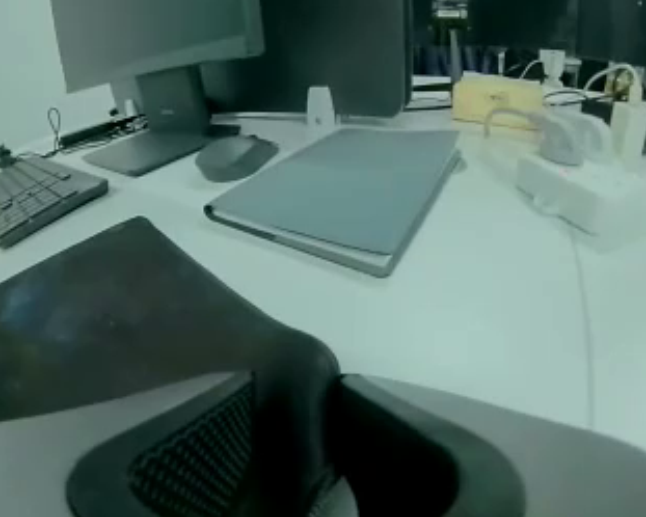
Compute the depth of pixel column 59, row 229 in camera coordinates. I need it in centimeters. Pixel column 59, row 229 sits about 23.9cm away.
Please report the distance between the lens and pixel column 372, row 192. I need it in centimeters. I'd estimate 22.5cm.
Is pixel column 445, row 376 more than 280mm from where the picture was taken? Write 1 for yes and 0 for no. 0
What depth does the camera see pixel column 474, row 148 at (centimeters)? I'd estimate 32.5cm.
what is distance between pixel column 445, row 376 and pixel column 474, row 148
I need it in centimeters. Straight line: 29.2cm.
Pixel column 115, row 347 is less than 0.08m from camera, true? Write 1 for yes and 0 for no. 0
